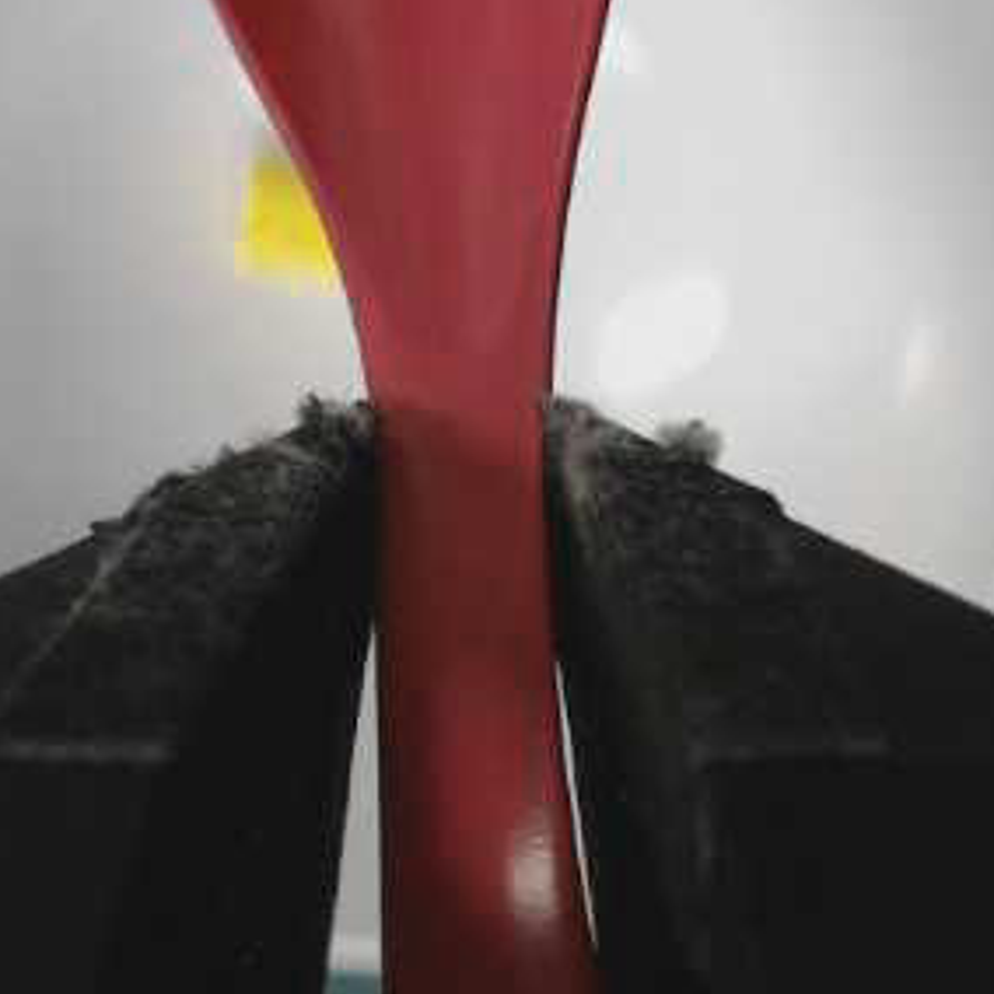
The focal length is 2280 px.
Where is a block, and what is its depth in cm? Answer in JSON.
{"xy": [274, 222], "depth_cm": 30.5}
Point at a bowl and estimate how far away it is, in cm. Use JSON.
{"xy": [866, 148], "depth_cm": 27.7}
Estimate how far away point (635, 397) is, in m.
0.302
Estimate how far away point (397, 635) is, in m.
0.159
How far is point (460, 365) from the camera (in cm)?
16.6
